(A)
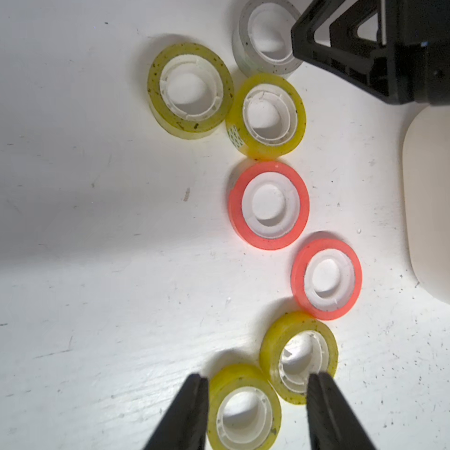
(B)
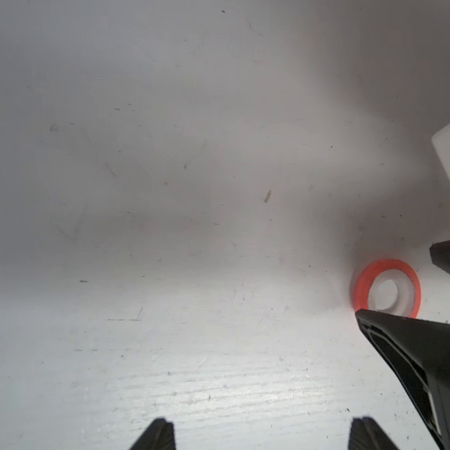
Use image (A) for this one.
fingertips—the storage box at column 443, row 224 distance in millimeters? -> Roughly 156mm.
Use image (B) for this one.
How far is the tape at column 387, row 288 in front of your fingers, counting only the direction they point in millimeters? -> Around 122mm to go.
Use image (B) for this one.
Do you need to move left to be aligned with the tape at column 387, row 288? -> no
